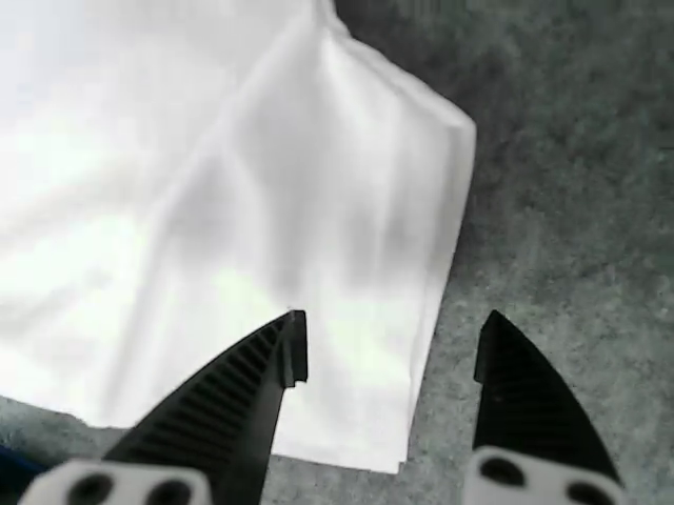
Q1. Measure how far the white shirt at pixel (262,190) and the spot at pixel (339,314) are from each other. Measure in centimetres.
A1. roughly 4.4 centimetres

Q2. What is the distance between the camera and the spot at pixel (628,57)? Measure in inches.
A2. roughly 4.4 inches

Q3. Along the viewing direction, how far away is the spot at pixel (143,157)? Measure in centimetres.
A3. roughly 14.1 centimetres

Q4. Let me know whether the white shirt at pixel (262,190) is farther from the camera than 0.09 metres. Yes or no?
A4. yes

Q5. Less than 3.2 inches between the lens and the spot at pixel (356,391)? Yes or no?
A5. no

